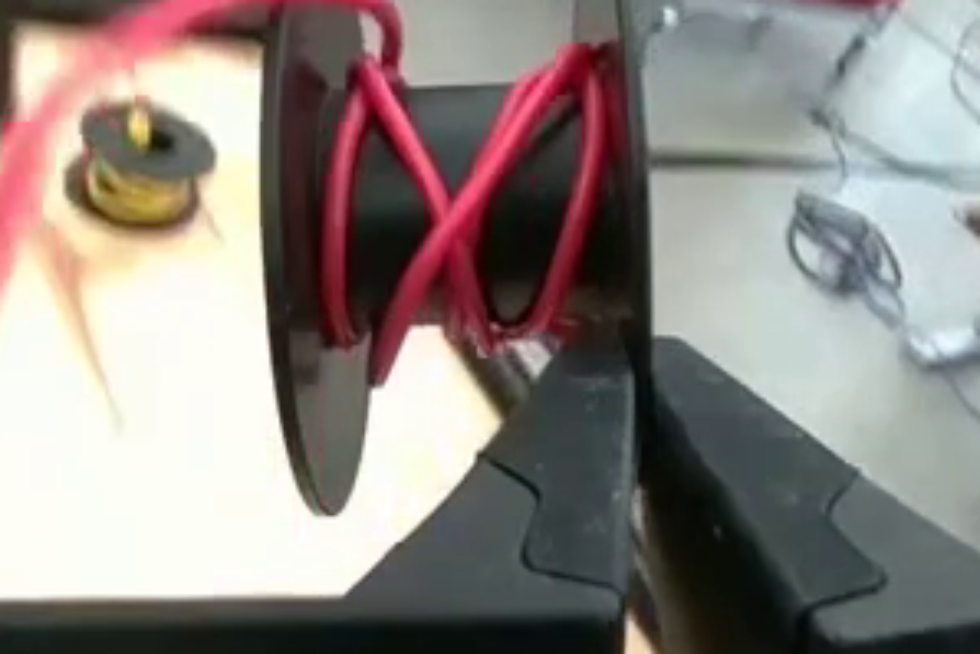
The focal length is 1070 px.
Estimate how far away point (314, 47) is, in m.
0.12
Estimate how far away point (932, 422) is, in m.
2.25
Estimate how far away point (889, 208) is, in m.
3.06
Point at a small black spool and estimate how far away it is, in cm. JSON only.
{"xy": [146, 159], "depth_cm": 52.0}
